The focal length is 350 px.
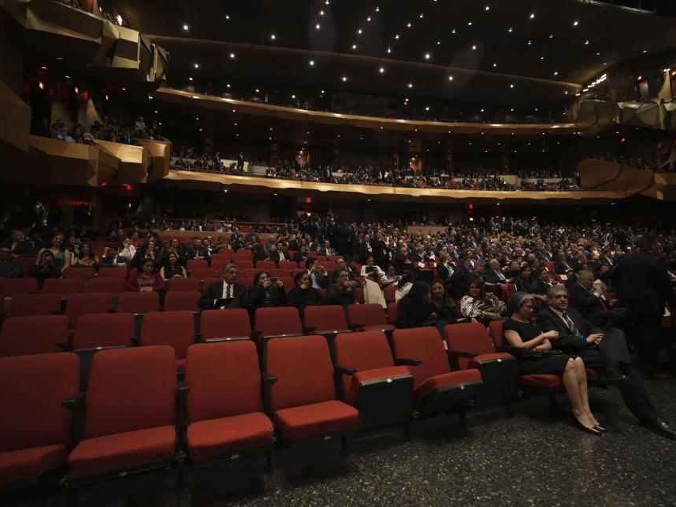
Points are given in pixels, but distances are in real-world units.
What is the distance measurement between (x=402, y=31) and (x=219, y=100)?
824 centimetres

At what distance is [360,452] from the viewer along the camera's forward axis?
210 centimetres

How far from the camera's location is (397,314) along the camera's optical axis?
391 cm

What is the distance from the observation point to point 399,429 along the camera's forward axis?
95.4 inches

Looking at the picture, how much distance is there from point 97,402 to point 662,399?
4.09m

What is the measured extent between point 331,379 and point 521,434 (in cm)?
131

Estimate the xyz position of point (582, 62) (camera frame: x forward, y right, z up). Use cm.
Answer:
(1714, 1196, 934)

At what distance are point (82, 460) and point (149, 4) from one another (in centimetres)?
1647

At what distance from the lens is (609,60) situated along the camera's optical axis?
17121mm

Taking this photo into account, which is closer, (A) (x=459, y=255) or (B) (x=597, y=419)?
(B) (x=597, y=419)

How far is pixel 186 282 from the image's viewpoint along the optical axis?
447 cm

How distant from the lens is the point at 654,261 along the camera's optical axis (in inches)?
128

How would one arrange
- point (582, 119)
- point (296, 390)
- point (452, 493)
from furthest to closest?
1. point (582, 119)
2. point (296, 390)
3. point (452, 493)

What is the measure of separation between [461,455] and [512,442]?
0.41 metres

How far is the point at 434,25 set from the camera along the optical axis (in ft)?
47.6

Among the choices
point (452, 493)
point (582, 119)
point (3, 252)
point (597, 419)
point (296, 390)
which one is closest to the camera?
point (452, 493)

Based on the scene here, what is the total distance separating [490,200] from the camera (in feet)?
59.4

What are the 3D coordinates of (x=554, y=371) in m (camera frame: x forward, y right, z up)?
(2.51, 1.55, -0.84)

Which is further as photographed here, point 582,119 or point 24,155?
point 582,119

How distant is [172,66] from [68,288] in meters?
16.6

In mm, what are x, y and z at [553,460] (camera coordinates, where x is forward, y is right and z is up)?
(1998, 1227, -1178)

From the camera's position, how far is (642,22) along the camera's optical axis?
14.2 metres

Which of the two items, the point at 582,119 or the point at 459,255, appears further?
the point at 582,119
